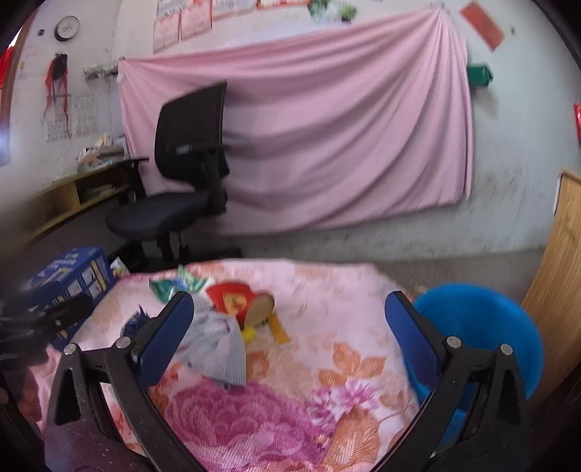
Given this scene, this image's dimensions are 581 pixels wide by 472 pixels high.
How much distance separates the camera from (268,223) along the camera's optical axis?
1113 millimetres

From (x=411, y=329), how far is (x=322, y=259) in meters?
1.187

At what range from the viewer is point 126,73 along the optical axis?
0.791 metres

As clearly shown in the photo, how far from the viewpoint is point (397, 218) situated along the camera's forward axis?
3.570 ft

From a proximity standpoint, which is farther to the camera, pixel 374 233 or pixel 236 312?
pixel 374 233

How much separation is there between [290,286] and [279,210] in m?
0.790

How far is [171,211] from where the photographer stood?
0.645 metres

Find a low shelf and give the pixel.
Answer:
[73, 196]

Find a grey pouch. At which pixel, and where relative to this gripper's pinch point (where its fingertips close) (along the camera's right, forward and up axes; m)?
(214, 349), offset (-0.067, 0.048, -0.072)

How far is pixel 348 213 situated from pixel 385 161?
31.2cm

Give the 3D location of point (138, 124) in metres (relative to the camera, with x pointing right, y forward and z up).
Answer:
(-0.804, 0.915, 0.577)

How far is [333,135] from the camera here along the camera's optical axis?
0.925 metres

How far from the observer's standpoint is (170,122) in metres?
0.902

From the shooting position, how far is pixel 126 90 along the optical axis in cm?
82.7

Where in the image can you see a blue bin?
[483,334]

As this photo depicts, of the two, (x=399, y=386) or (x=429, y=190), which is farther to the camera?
(x=429, y=190)

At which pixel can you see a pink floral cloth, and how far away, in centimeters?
(327,345), 21.3 centimeters

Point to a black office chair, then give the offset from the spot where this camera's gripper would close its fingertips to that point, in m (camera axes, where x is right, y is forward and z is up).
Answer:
(182, 174), offset (-0.510, 0.848, 0.308)

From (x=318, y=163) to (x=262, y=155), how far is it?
26.4 centimetres

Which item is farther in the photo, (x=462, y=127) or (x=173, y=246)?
(x=173, y=246)

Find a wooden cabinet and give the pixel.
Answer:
(559, 276)

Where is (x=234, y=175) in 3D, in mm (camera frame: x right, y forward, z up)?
(-251, 1037, 265)

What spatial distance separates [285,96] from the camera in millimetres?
886
